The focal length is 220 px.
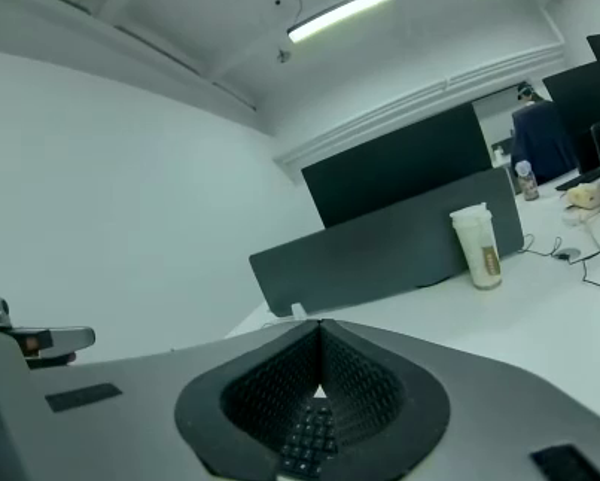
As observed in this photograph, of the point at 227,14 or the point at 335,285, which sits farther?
the point at 227,14

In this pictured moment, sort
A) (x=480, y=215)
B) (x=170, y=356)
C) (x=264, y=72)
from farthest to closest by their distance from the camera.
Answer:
1. (x=264, y=72)
2. (x=480, y=215)
3. (x=170, y=356)

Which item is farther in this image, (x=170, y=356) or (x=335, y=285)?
(x=335, y=285)

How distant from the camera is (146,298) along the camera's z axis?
119.4cm

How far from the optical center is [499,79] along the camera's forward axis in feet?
6.94

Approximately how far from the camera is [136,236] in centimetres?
124.8

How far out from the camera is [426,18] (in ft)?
7.06

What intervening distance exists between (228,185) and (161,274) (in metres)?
1.20

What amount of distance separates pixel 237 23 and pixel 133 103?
1723 mm

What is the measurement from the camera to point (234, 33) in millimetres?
2098

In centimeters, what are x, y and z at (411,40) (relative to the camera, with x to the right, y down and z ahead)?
(166.2, -303.8, 238.6)

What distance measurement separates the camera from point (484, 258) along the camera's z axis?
40.0cm

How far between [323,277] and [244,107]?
358.1 cm

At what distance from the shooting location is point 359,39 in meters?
2.58

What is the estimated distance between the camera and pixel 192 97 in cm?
217.1

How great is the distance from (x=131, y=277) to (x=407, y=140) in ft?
4.90

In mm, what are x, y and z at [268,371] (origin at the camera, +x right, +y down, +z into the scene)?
(-12, 49, 80)

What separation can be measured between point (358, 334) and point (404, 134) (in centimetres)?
70.5

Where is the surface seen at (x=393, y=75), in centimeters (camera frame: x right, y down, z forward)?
(139.1, -249.7, 267.7)

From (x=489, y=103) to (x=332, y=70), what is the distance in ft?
8.72

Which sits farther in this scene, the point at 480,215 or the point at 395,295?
the point at 395,295

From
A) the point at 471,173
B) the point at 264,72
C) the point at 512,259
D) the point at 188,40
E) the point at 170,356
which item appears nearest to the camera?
the point at 170,356

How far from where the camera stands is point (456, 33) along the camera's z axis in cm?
207.2
